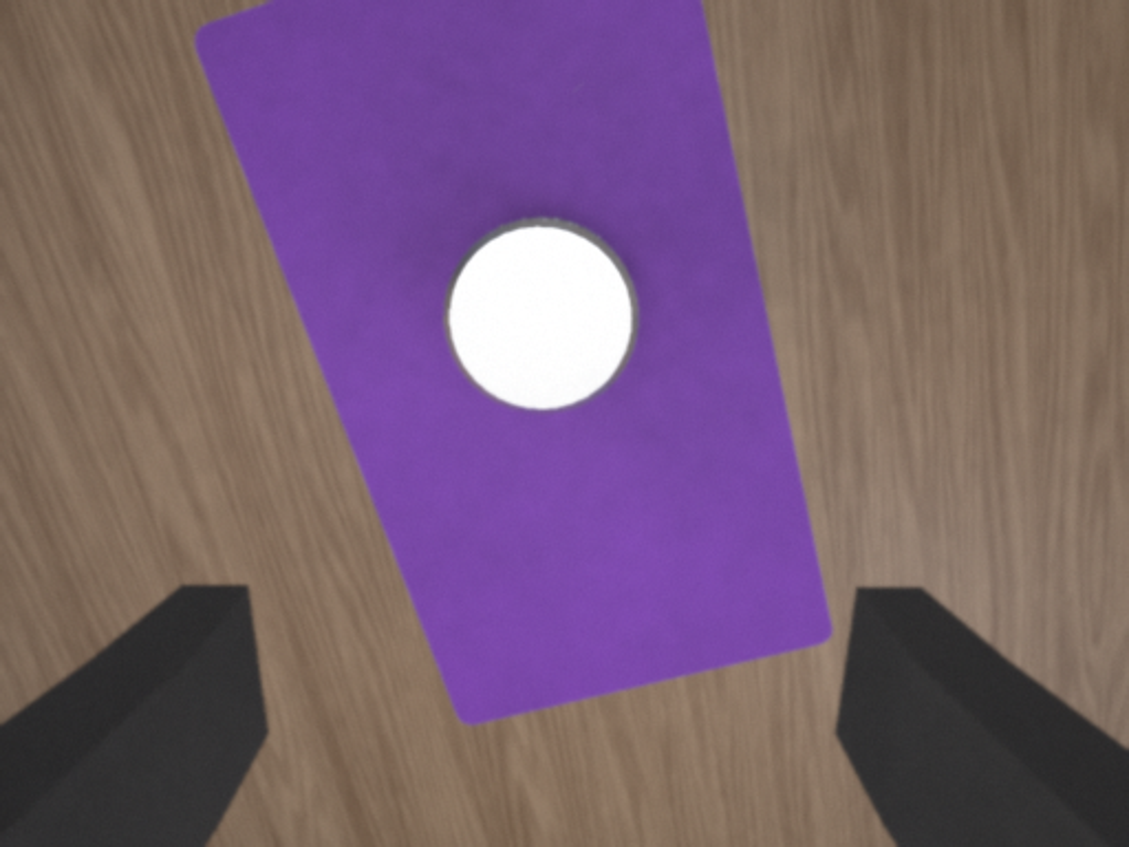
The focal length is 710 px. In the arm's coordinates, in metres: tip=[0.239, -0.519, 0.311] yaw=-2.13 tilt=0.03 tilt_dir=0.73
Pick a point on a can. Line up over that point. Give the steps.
Can: at (541, 316)
Spot straight below the gripper: (570, 351)
Error right in the image ≈ -0.013 m
Error up in the image ≈ 0.015 m
Image right, in the arm's axes = (cos(yaw), sin(yaw)) = (cos(-2.13), sin(-2.13)) = (-0.531, -0.848)
Image up, in the arm's axes = (-sin(yaw), cos(yaw)) = (0.848, -0.531)
Move = error right × image right + error up × image up = -0.013 × (-0.531, -0.848) + 0.015 × (0.848, -0.531) = (0.020, 0.003) m
Target = tip + move = (0.239, -0.519) + (0.020, 0.003) = (0.259, -0.516) m
Distance to move = √(0.020² + 0.003²) = 0.02022 m
Already lined up (within 0.02 m)? 0.02022 ≥ 0.02, so no
